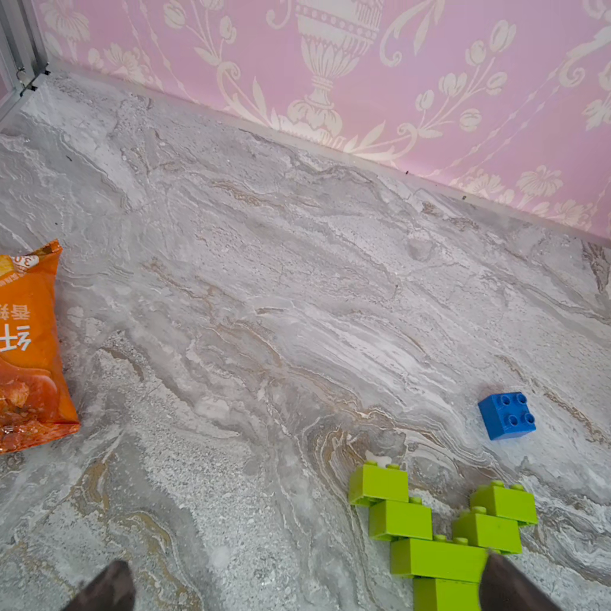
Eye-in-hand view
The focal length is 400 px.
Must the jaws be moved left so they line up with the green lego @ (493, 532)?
no

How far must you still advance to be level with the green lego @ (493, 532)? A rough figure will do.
0.12 meters

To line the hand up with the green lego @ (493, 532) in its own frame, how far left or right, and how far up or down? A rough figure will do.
0.12 meters right; 0.13 meters down

